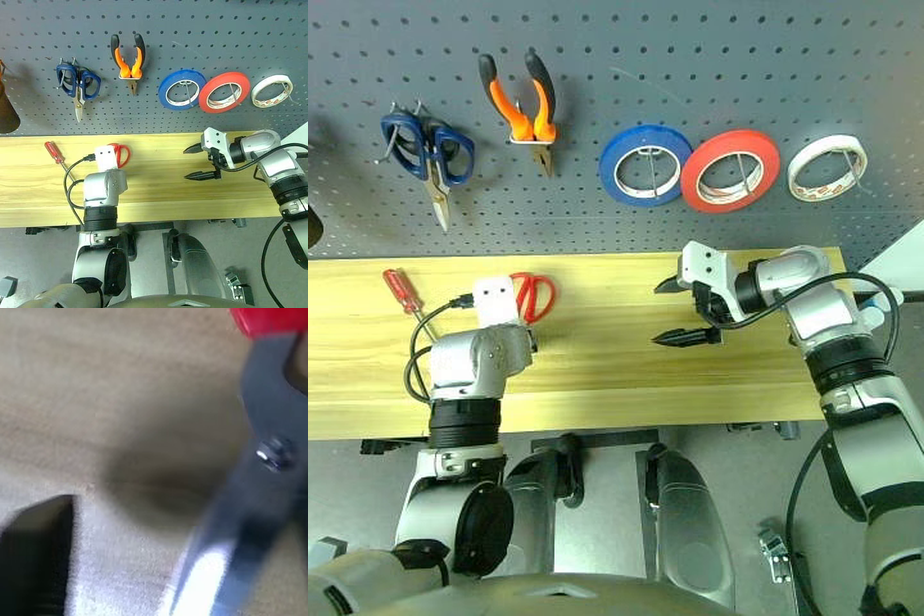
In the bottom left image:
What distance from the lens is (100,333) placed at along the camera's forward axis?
108 millimetres

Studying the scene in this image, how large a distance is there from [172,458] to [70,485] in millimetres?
23

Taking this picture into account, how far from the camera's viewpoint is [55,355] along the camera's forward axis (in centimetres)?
11.0

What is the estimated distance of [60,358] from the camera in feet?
0.36

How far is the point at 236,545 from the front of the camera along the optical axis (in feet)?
0.33

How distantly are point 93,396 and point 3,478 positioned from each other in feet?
0.09

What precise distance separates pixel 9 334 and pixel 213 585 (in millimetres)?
66

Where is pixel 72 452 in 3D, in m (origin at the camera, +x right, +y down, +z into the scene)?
(-0.017, -0.002, 0.111)

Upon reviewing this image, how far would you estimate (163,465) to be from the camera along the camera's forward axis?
0.11 meters

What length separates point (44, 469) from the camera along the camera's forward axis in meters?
0.11

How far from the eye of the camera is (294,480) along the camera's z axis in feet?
0.32

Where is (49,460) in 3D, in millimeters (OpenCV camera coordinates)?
(-22, 0, 113)

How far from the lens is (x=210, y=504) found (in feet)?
0.34

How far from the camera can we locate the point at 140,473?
0.355ft

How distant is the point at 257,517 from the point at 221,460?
0.01 metres

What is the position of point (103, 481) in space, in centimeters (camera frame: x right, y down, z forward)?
(-1.1, 0.4, 11.0)

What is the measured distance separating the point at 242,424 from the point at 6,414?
4.9 cm
